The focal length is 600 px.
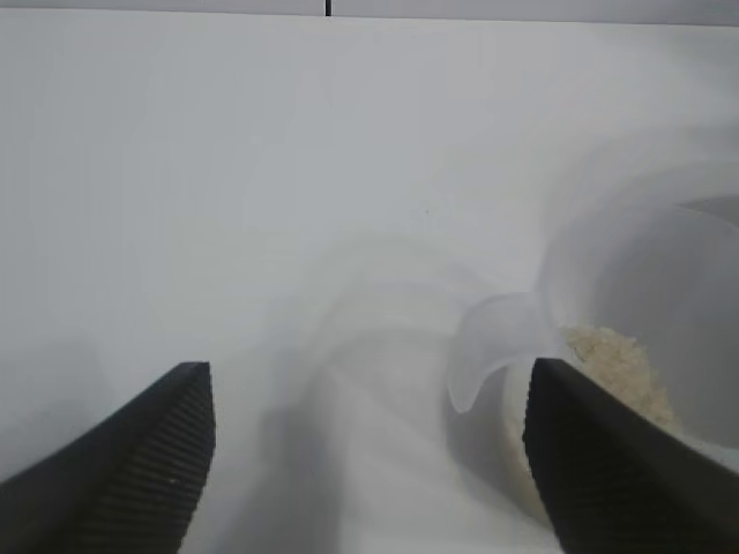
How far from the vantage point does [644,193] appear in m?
0.30

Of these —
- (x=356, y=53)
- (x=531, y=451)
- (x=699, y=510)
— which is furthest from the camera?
(x=356, y=53)

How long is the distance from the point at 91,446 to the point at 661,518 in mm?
77

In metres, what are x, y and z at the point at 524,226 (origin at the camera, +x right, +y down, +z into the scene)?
(0.066, -0.018, 0.275)

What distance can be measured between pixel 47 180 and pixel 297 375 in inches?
6.25

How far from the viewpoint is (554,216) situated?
0.28 meters

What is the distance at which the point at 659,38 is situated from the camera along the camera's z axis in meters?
0.41

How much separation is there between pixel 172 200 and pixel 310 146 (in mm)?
74

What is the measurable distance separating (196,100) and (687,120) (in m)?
0.28

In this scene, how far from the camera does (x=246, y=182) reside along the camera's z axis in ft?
0.93

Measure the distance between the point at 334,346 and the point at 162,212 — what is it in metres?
0.10

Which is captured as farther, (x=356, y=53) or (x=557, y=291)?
(x=356, y=53)

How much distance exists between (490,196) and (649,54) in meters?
0.19

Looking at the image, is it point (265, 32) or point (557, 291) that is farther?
point (265, 32)

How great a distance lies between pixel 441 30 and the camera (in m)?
0.40

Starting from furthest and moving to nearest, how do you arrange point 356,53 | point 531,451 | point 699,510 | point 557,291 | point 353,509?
1. point 356,53
2. point 557,291
3. point 353,509
4. point 531,451
5. point 699,510

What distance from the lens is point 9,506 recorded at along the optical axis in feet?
0.23

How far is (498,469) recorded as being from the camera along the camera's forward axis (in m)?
0.20

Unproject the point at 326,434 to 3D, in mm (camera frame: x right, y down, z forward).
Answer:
(-19, 57, 202)

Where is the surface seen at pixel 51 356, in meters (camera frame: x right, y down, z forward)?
(-0.119, 0.032, 0.216)

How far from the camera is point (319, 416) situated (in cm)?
20.6

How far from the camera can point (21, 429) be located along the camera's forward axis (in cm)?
19.7
